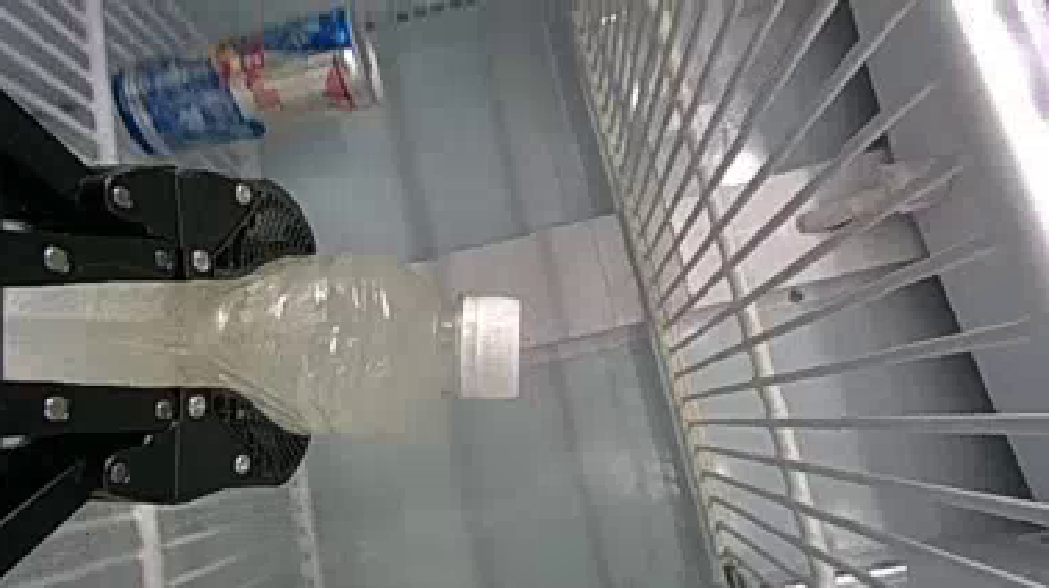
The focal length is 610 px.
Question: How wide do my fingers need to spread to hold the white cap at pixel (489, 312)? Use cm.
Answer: Just about 1.5 centimeters.

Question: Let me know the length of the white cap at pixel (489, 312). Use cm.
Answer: It's 2.8 centimeters long.

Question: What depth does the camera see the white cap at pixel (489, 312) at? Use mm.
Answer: I'd estimate 165 millimeters.

